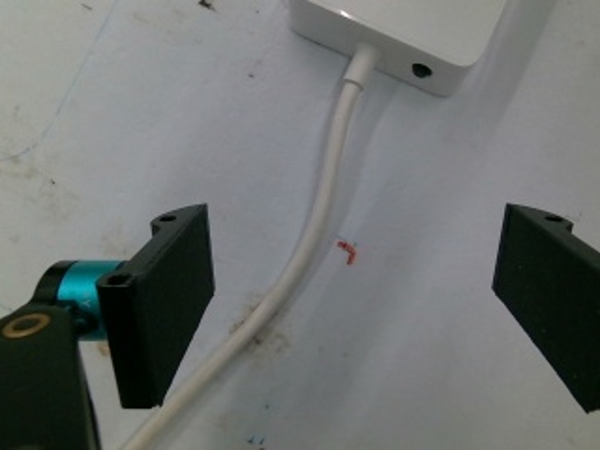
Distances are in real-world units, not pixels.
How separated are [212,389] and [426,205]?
0.410ft

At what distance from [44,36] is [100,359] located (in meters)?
0.155

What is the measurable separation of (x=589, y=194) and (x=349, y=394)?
0.458 ft

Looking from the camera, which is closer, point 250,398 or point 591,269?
point 591,269

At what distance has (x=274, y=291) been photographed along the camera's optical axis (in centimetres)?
17.9

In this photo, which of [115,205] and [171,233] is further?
[115,205]

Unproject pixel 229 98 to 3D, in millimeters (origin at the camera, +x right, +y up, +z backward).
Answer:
(-32, 59, -191)

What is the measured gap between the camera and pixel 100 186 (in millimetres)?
192

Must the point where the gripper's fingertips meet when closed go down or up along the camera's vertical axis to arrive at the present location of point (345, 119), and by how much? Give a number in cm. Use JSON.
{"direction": "up", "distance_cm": 5.3}

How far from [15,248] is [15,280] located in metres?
0.015

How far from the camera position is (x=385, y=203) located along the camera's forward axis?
182 mm

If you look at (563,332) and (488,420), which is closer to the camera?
(563,332)

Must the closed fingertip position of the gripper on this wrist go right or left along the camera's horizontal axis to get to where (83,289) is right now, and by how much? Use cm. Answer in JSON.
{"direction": "left", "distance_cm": 5.7}

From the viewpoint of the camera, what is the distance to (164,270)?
82 millimetres

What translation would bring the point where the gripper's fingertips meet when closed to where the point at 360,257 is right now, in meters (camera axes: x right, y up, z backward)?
(0.012, -0.007, -0.068)

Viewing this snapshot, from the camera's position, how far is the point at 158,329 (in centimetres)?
7.9

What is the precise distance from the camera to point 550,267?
0.085m

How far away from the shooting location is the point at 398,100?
0.185 meters

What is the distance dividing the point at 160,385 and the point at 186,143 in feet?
0.438

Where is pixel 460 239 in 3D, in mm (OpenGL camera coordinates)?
(72, -6, -178)

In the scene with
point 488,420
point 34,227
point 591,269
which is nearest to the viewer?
point 591,269

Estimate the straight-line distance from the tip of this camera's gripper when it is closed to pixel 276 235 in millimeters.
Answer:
76

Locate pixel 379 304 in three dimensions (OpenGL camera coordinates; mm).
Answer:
(35, -35, -178)

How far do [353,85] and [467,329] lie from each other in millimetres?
117

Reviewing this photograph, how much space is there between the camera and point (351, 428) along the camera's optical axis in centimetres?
17.5

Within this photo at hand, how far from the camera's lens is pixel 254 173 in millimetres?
187

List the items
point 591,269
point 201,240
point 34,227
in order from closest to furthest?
point 591,269 < point 201,240 < point 34,227
